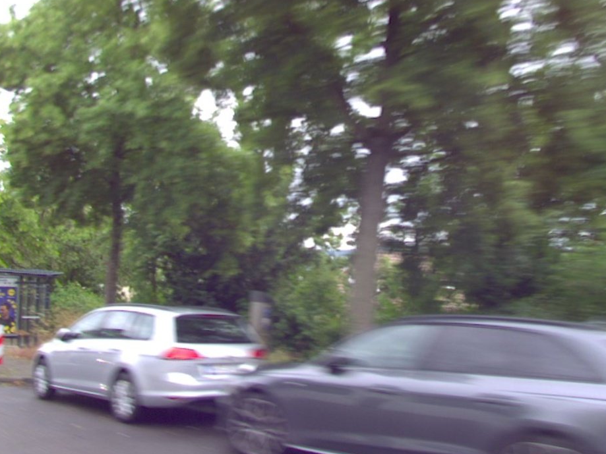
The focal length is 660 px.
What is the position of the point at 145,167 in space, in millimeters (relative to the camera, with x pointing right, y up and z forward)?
(-3355, 1218, 14132)

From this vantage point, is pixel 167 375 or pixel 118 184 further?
pixel 118 184

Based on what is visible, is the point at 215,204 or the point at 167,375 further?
the point at 215,204

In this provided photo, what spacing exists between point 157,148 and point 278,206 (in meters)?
4.18

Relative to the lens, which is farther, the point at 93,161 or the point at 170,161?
the point at 93,161

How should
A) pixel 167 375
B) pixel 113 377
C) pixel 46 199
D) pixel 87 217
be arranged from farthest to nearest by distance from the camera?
pixel 87 217
pixel 46 199
pixel 113 377
pixel 167 375

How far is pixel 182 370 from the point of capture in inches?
297

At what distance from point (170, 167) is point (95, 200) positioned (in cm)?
357

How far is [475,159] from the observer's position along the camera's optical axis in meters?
11.8

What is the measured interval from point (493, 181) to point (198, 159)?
582 centimetres

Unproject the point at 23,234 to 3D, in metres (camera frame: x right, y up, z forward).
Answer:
(-11.78, -0.34, 27.69)

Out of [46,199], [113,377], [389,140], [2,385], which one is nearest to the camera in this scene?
[113,377]

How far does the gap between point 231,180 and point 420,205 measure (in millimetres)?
3867

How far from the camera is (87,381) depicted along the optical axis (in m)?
8.64

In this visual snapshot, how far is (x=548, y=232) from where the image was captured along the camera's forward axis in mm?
13414

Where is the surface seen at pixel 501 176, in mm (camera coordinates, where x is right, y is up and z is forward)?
(3860, 931, 12958)

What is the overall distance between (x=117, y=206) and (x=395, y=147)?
25.3 feet

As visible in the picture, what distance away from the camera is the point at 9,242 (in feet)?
89.2

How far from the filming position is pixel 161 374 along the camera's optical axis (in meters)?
7.50

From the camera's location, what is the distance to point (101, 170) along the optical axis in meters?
13.2

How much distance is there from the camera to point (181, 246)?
64.1ft

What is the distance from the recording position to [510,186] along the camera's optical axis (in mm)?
12874

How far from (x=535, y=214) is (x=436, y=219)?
1906 millimetres
